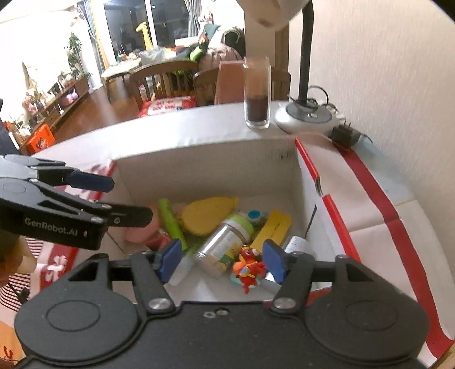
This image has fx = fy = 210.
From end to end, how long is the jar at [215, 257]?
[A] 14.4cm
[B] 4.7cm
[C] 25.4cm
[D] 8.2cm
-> D
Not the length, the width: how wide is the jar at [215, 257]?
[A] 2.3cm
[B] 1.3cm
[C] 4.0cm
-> C
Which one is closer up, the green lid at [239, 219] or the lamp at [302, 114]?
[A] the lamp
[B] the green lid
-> B
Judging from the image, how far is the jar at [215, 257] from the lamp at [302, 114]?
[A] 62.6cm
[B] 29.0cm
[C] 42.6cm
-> C
